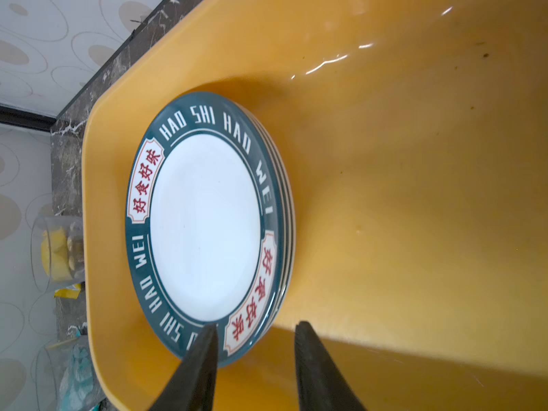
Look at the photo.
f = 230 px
Looking through the camera, the surface at (289, 39) is about 14.1 centimeters away.
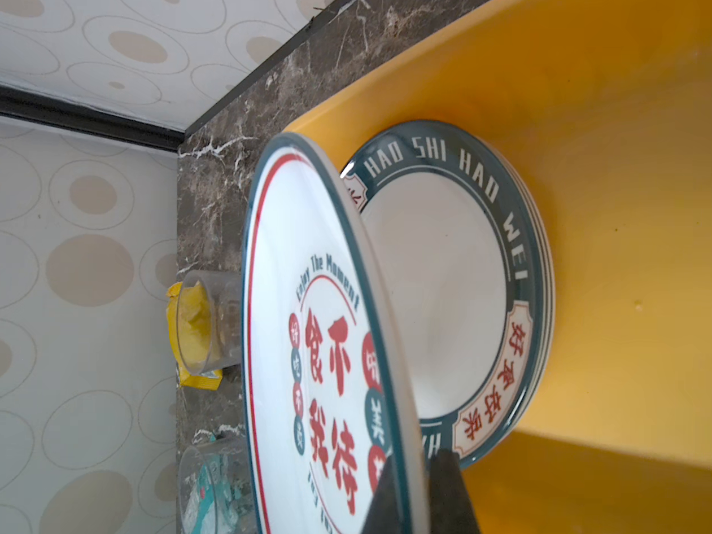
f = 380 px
Looking through the camera, the surface at (486, 147) is about 18.6 centimeters away.
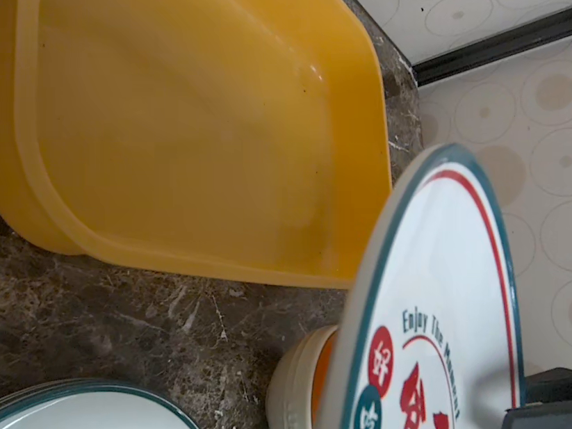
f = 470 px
Looking through the camera, the surface at (0, 195) is about 21.2 centimeters away.
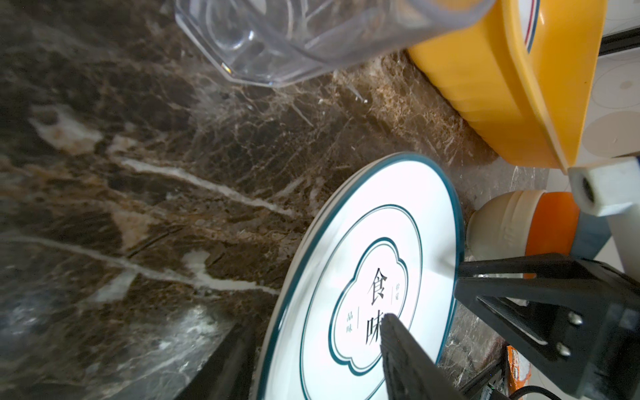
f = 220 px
Looking through the camera, the surface at (58, 381) is about 8.2 centimeters away.
